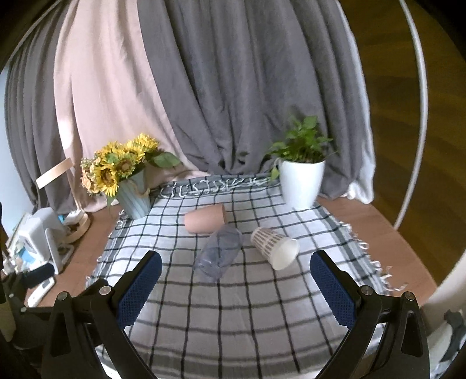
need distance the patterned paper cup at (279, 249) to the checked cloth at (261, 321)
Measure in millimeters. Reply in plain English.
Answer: The real-world distance between the patterned paper cup at (279, 249) and the checked cloth at (261, 321) is approximately 141 millimetres.
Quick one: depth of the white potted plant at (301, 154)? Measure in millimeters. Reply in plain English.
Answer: The white potted plant at (301, 154) is at a depth of 464 millimetres.
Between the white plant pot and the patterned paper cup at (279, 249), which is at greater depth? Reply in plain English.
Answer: Out of the white plant pot and the patterned paper cup at (279, 249), the one further from the camera is the white plant pot.
